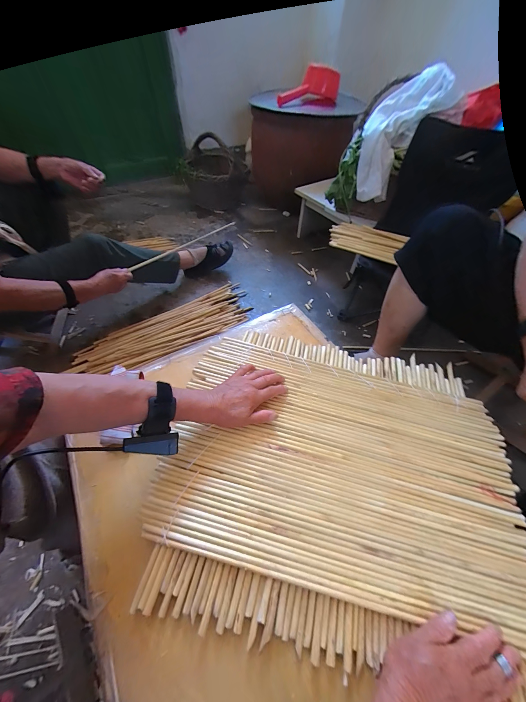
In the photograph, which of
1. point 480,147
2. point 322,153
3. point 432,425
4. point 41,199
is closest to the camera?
point 432,425

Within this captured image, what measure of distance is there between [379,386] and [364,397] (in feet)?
0.134

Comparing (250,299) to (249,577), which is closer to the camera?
(249,577)

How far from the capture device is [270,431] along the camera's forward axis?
41.7cm

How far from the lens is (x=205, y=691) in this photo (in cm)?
26.9

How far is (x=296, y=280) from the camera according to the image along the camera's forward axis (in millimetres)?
1046

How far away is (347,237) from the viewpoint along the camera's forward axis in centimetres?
80.2

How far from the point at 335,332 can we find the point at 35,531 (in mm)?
871

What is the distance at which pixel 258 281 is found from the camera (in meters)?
1.052

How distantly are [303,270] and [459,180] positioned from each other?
551mm

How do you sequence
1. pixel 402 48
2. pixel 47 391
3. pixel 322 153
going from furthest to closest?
pixel 322 153
pixel 402 48
pixel 47 391

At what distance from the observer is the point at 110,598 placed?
0.311 meters

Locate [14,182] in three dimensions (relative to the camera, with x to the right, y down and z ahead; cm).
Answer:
(-74.3, -50.3, 72.7)

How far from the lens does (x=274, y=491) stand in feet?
1.210

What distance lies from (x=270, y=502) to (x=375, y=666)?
0.201 metres

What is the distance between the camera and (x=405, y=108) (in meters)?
0.689

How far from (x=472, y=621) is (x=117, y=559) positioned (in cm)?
45.7

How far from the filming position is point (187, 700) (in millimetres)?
265

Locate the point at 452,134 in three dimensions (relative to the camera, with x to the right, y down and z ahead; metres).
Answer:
(0.480, -0.548, 0.615)

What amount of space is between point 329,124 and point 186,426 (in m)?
1.354

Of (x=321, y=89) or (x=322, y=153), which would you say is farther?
(x=322, y=153)

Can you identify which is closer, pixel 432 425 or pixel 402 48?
pixel 432 425

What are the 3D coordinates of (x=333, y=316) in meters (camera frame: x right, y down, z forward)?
(0.268, -0.132, 0.928)
